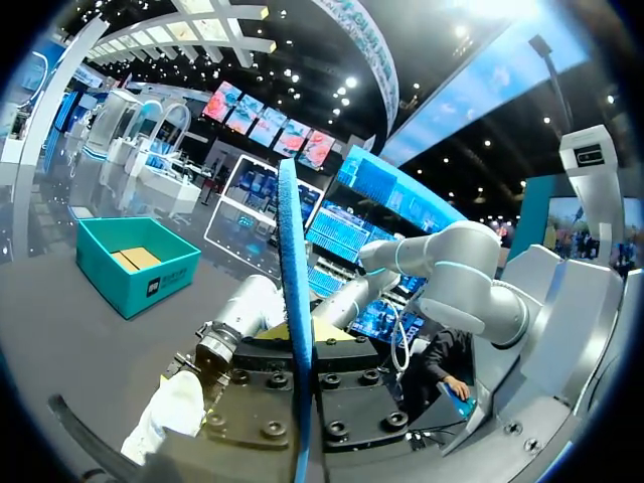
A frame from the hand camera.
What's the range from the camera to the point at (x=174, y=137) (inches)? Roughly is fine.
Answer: 176 in
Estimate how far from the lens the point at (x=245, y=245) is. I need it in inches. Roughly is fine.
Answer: 189 in
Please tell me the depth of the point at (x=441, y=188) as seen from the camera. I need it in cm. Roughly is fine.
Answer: 624 cm
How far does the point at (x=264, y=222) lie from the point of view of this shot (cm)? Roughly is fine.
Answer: 589 cm
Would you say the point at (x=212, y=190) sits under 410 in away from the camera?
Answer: yes
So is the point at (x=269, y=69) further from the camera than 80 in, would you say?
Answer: yes
